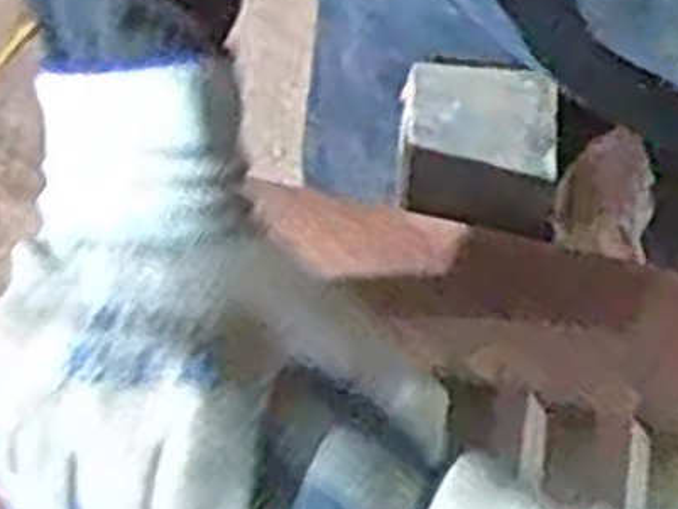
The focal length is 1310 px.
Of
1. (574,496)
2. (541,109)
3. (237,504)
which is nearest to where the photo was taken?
(237,504)

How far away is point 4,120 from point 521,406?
0.970m

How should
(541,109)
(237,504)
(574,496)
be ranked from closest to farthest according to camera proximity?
(237,504), (574,496), (541,109)

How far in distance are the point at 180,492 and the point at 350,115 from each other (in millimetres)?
428

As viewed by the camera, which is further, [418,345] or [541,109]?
[541,109]

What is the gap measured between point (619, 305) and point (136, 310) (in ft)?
0.858

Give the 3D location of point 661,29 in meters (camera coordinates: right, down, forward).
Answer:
(0.110, -0.077, 0.459)

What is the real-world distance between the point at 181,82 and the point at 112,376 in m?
0.087

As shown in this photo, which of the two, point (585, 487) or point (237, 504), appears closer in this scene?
point (237, 504)

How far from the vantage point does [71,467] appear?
1.124ft

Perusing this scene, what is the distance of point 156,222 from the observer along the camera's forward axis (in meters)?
0.363

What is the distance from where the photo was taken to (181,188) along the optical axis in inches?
14.58

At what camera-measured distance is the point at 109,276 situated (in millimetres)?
350

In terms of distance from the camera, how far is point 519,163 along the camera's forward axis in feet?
2.034

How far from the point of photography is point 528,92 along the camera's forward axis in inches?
24.76

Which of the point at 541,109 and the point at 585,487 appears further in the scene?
the point at 541,109

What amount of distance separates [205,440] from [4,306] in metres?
0.069

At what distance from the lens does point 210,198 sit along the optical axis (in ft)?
1.220

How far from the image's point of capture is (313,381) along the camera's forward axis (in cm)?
36.7

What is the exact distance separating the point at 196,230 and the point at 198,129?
0.030m

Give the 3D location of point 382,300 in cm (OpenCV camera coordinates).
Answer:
(1.7, 1.8, 53.9)

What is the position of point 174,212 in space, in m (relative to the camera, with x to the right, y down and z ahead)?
(-0.046, -0.012, 0.366)

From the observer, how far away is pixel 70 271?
1.157ft
